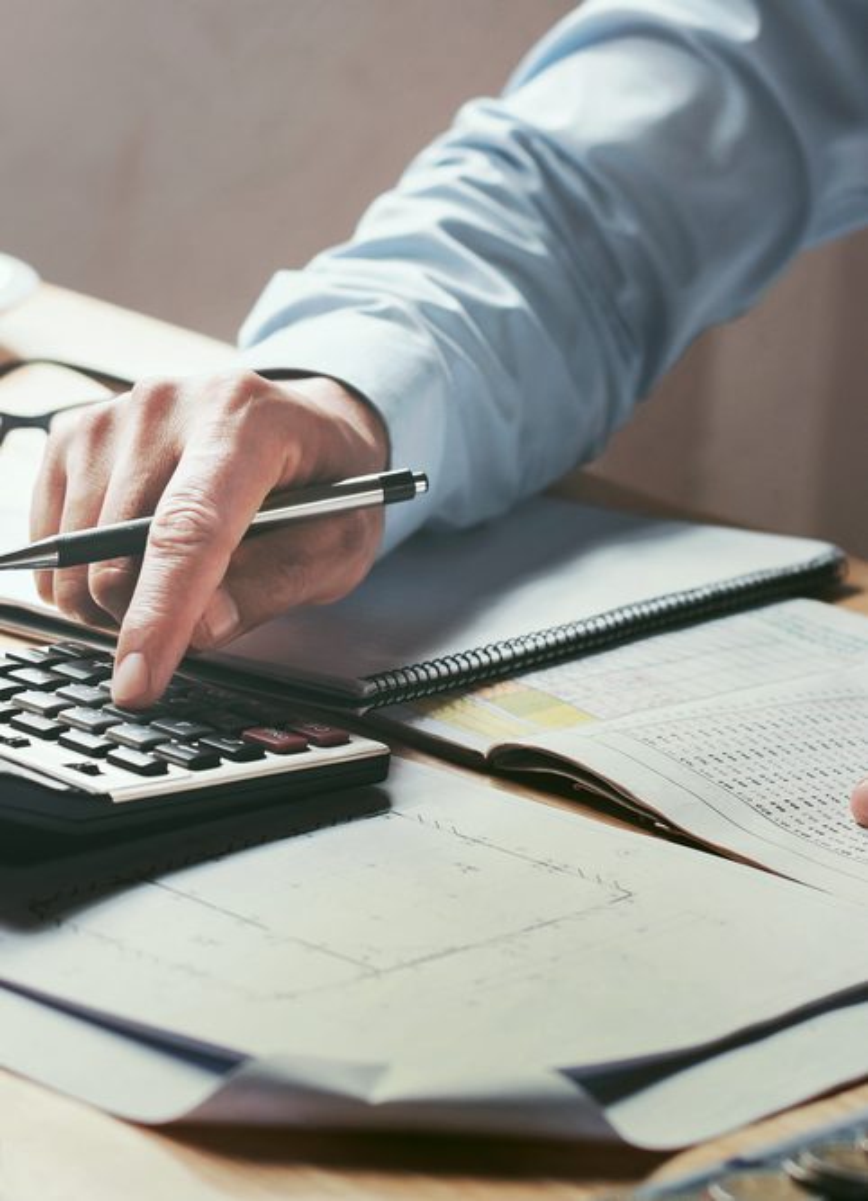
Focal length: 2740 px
How far does the spiral notebook at <523, 600> sit from the shirt cuff at <379, 384>?
1) 10.2 centimeters 2) 6.6 centimeters
1
From the camera, how far is the spiral notebook?
1) 100.2 centimeters 2) 70.9 centimeters
1
The shirt cuff or the surface at <87, 975>: which one is nearer the camera?
1) the shirt cuff 2) the surface at <87, 975>
2
